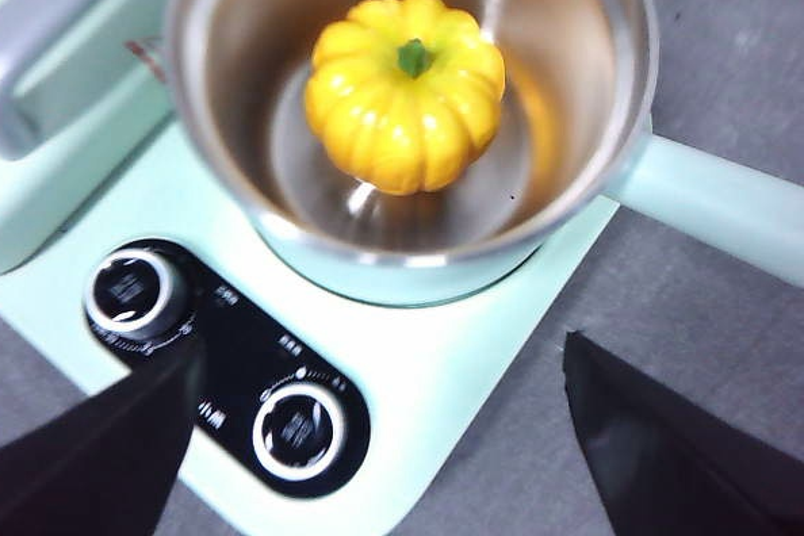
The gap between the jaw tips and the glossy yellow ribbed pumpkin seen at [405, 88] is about 12.6cm.
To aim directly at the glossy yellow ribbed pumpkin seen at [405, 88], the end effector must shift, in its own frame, up.
